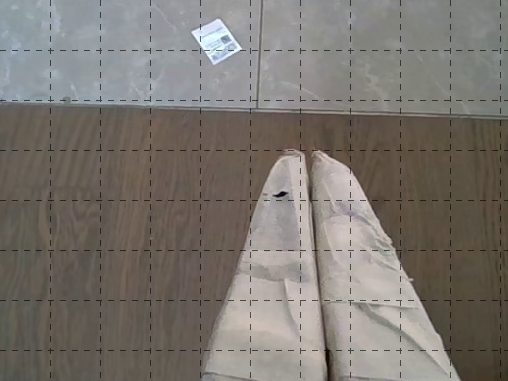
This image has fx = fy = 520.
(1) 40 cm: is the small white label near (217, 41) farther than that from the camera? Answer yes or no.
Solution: yes
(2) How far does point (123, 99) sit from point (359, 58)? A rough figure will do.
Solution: Just about 38 cm.
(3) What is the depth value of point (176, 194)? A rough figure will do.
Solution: The depth is 74 cm.
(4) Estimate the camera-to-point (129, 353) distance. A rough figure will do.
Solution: 66 cm or so.
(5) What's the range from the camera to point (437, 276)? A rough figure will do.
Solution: I'd say 70 cm.
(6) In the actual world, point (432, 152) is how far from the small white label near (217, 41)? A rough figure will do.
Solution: About 38 cm, straight-line.
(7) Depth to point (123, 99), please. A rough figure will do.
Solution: I'd estimate 80 cm.
